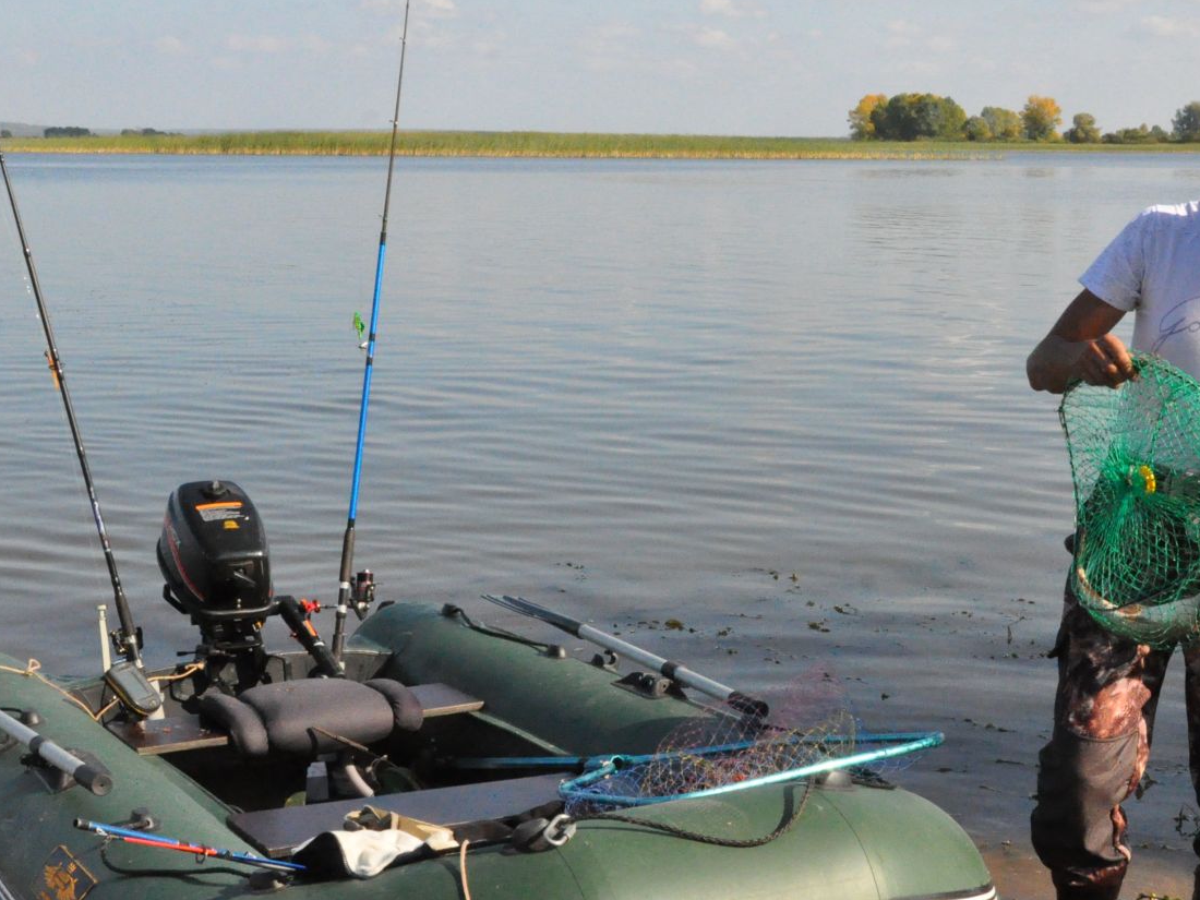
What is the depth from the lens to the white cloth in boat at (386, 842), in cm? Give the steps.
Opposite edges: (309, 876), (449, 829)
Real span across the line of sight ~ 29.2 cm
Span in pixels = sqrt((449 - 309)**2 + (876 - 829)**2) = 148 px
Focal length ~ 1860 px
Depth = focal length * real span / span in pixels = 1860 * 29.2 / 148 = 367.0 cm
